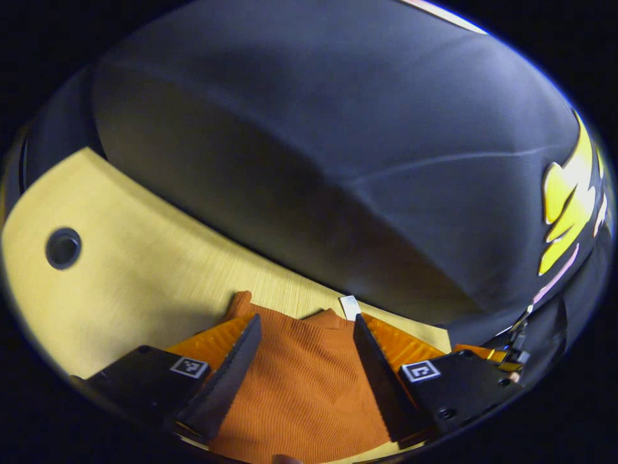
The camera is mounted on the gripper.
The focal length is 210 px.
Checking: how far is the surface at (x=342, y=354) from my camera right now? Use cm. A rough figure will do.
Roughly 22 cm.
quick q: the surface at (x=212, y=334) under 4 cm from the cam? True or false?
False.
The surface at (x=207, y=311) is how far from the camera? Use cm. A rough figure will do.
Roughly 18 cm.
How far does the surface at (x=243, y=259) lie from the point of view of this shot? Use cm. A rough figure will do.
Roughly 22 cm.
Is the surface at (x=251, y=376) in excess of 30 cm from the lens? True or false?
False.
